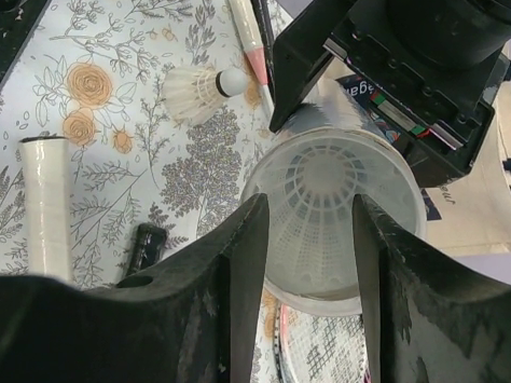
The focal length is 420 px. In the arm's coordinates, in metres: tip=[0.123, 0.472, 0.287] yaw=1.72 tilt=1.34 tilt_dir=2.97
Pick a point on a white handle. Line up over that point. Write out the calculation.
White handle: pixel (43, 153)
Going straight down, the gripper lands at: (34, 244)
Offset right in the image ≈ -0.008 m, after correcting for the viewing angle (in raw pixels, the point is right of the landing spot)
Offset up in the image ≈ 0.060 m
Image right, in the arm's axes = (cos(yaw), sin(yaw)) = (cos(1.72), sin(1.72)) = (-0.149, 0.989)
Image up, in the arm's axes = (-sin(yaw), cos(yaw)) = (-0.989, -0.149)
Move = offset right * image right + offset up * image up = -0.008 * (-0.149, 0.989) + 0.060 * (-0.989, -0.149) = (-0.058, -0.017) m
New position = tip + move = (0.123, 0.472) + (-0.058, -0.017) = (0.065, 0.455) m
Length of the move = sqrt((-0.058)^2 + (-0.017)^2) = 0.060 m
Lined up before the move (within 0.02 m)? 0.060 >= 0.02, so no
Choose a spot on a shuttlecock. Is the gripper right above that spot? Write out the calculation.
Shuttlecock: pixel (194, 92)
Going straight down, the gripper lands at: (34, 244)
Offset right in the image ≈ 0.115 m
Offset up in the image ≈ 0.155 m
Image right, in the arm's axes = (cos(yaw), sin(yaw)) = (cos(1.72), sin(1.72)) = (-0.149, 0.989)
Image up, in the arm's axes = (-sin(yaw), cos(yaw)) = (-0.989, -0.149)
Move = offset right * image right + offset up * image up = 0.115 * (-0.149, 0.989) + 0.155 * (-0.989, -0.149) = (-0.170, 0.091) m
New position = tip + move = (0.123, 0.472) + (-0.170, 0.091) = (-0.047, 0.563) m
Length of the move = sqrt((-0.170)^2 + 0.091^2) = 0.193 m
Lined up (within 0.02 m)? 0.193 >= 0.02, so no
